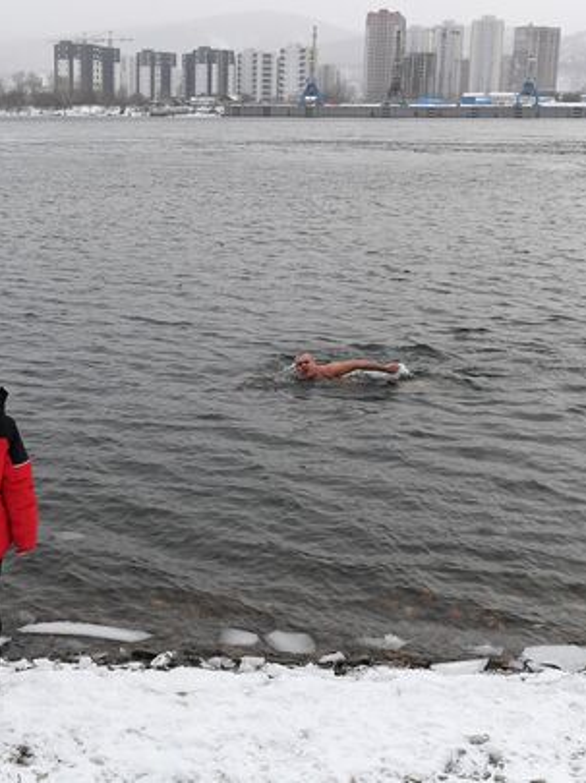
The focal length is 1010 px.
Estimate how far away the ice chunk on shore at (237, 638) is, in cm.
901.6
